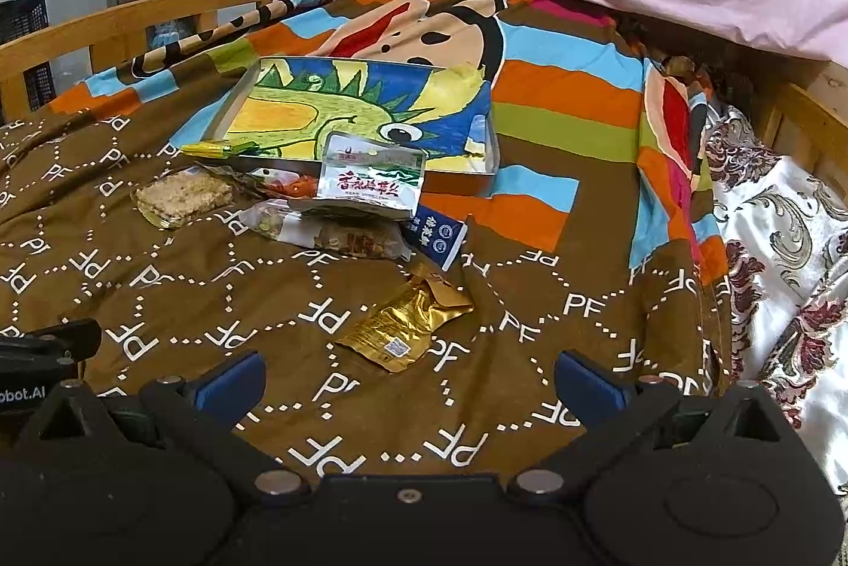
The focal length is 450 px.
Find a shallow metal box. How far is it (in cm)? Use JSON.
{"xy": [491, 150], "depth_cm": 53.5}
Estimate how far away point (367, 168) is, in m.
0.42
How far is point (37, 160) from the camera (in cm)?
38.2
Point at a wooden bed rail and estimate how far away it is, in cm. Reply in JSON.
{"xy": [75, 30], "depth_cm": 52.2}
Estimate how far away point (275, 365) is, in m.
0.29
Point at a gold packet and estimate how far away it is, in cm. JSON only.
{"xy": [407, 321], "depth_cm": 32.3}
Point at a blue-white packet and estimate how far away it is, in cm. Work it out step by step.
Location: (440, 240)
Endpoints: (422, 252), (449, 218)
Size in pixels = √((449 − 422)² + (252 − 218)²) = 43 px
Actual size ≈ 4.1 cm
Depth = focal length × actual size ÷ size in pixels = 450 × 4.1 ÷ 43 = 42.9 cm
